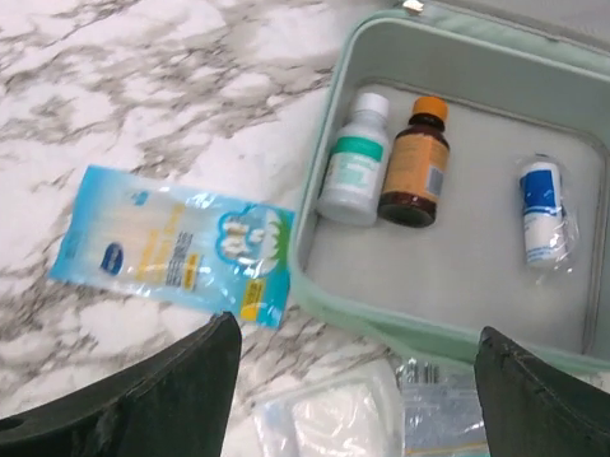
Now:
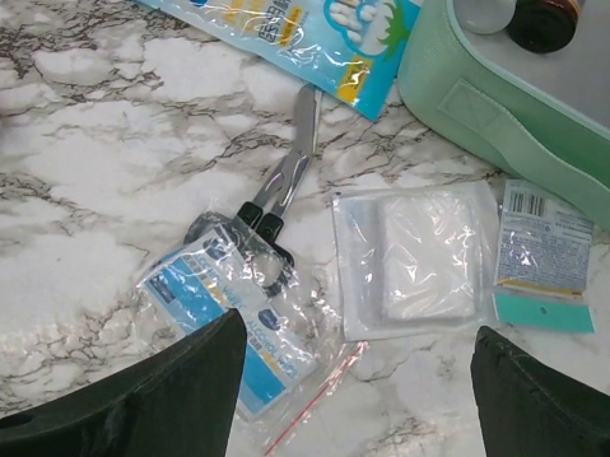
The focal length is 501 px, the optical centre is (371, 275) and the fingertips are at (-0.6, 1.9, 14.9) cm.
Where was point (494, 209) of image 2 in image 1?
[394, 384]
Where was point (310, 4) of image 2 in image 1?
[203, 248]
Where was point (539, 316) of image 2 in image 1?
out of view
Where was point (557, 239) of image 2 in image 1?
[455, 402]
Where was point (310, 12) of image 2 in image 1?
[204, 254]
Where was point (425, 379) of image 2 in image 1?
out of view
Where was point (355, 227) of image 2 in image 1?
[275, 427]
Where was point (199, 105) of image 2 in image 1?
[129, 352]
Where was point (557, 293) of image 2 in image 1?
[464, 448]
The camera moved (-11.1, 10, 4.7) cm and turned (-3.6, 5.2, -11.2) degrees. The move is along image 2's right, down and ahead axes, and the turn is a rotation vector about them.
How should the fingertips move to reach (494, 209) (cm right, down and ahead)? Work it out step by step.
Same point in image 1: (394, 384)
Lens distortion: small
Corrected for the turn = (394, 384) rotated by (3.6, -5.2, 11.2) degrees = (330, 350)
Disparity in x = 330 - 494 = -164 px
Pixels from centre = 330 - 371 = -41 px
Depth = (focal length · move right - pixels from centre · move ahead) / disparity = (501 · (-11.1) - (-41) · 4.7) / (-164) = (-5561.1 - (-192.7)) / (-164) = -5368.4 / (-164) = 32.7 cm
Right of the camera = (x - centre x) · depth / focal length = (494 - 371) · 32.7 / 501 = 8.0 cm
Down from the camera = (y - centre y) · depth / focal length = (209 - 275) · 32.7 / 501 = -4.3 cm
From the fingertips = (right, down, depth) - fingertips = (8.0, -4.3, 32.7) - (-0.6, 1.9, 14.9) = (8.6, -6.2, 17.8) cm
Would closing now pinch that exact spot? no
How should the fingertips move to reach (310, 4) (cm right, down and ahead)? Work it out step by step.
Same point in image 1: (203, 248)
Lens distortion: small
Corrected for the turn = (203, 248) rotated by (3.6, -5.2, 11.2) degrees = (162, 177)
Disparity in y = 177 - 4 = 173 px
Pixels from centre = 177 - 275 = -98 px
Depth = (focal length · move down - pixels from centre · move ahead) / disparity = (501 · 10 - (-98) · 4.7) / 173 = (5010 - (-460.6)) / 173 = 5470.6 / 173 = 31.6 cm
Right of the camera ≈ -3.9 cm
Down from the camera ≈ -17.3 cm
From the fingertips = (right, down, depth) - fingertips = (-3.9, -17.3, 31.6) - (-0.6, 1.9, 14.9) = (-3.3, -19.2, 16.7) cm
Would closing now pinch that exact spot? no
